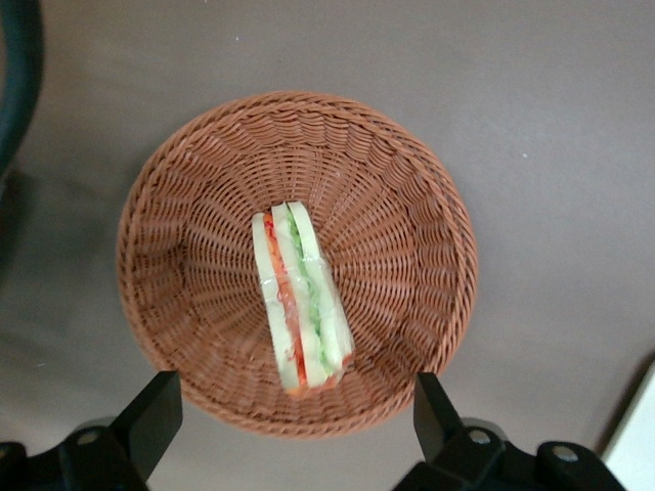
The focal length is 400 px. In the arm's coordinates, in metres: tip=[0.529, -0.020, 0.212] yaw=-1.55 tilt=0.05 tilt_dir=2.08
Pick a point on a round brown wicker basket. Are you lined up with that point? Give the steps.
Round brown wicker basket: at (381, 198)
Spot straight below the gripper: (320, 289)
Offset right in the image ≈ 0.049 m
Offset up in the image ≈ 0.061 m
Image right, in the arm's axes = (cos(yaw), sin(yaw)) = (cos(-1.55), sin(-1.55)) = (0.021, -1.000)
Image up, in the arm's axes = (-sin(yaw), cos(yaw)) = (1.000, 0.021)
Move = offset right · image right + offset up · image up = 0.049 · (0.021, -1.000) + 0.061 · (1.000, 0.021) = (0.062, -0.048) m
New position = tip + move = (0.529, -0.020) + (0.062, -0.048) = (0.591, -0.068) m
Length of the move = √(0.062² + (-0.048)²) = 0.078 m
Lined up (within 0.02 m)? 0.078 ≥ 0.02, so no
